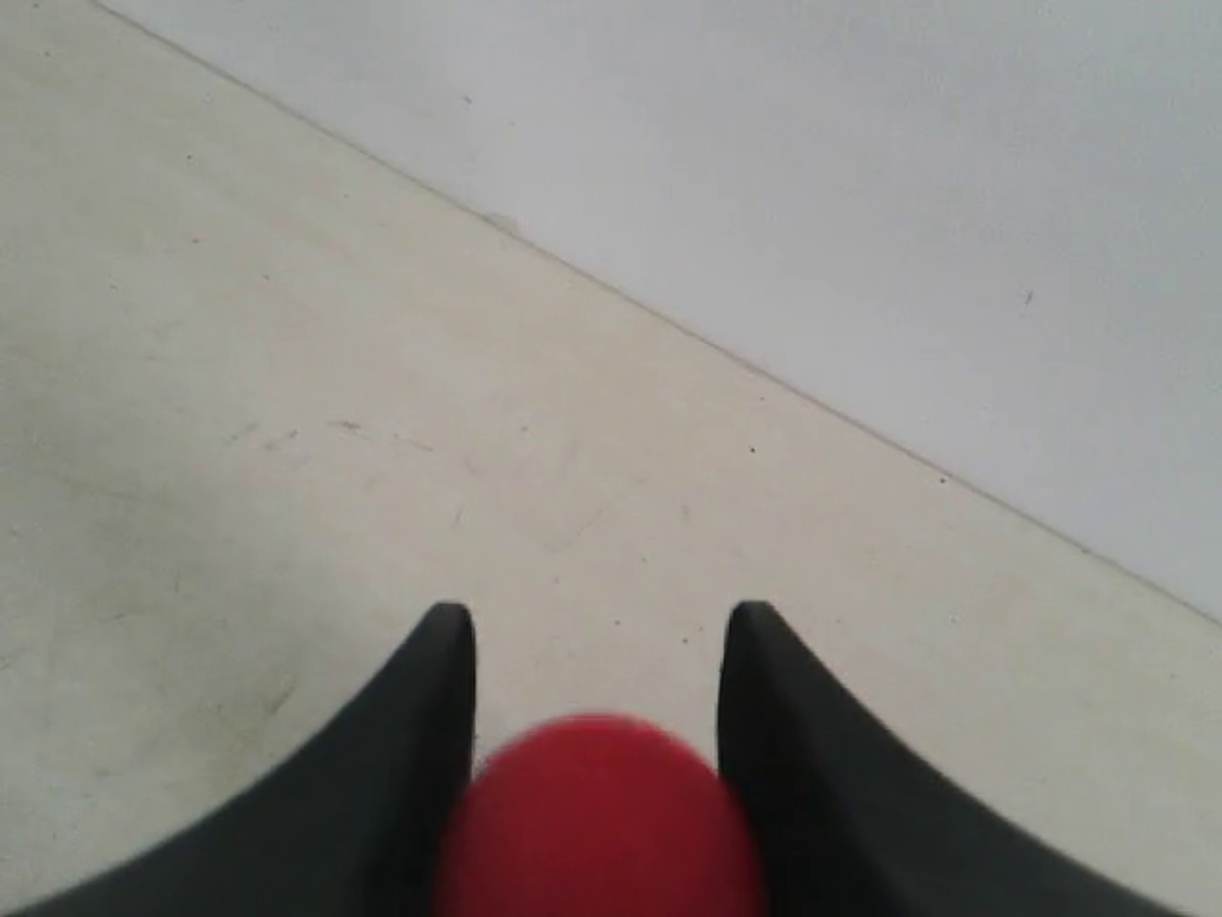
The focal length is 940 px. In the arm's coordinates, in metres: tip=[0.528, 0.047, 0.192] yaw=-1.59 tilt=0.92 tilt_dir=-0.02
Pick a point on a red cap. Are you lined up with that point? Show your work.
Red cap: at (596, 820)
Where the gripper would land, going straight down: (591, 880)
Offset right in the picture ~ -0.001 m
Offset up in the picture ~ -0.022 m (measured in the arm's xy plane; from this camera angle, the point appears above the landing spot)
Picture right, in the arm's axes = (cos(yaw), sin(yaw)) = (cos(-1.59), sin(-1.59)) = (-0.019, -1.000)
Picture up, in the arm's axes = (-sin(yaw), cos(yaw)) = (1.000, -0.019)
Move = offset right * picture right + offset up * picture up = -0.001 * (-0.019, -1.000) + (-0.022) * (1.000, -0.019) = (-0.022, 0.001) m
Goal = tip + move = (0.528, 0.047) + (-0.022, 0.001) = (0.506, 0.048) m
Distance to move = sqrt((-0.022)**2 + 0.001**2) = 0.022 m
Lined up (within 0.02 m)? 0.022 >= 0.02, so no
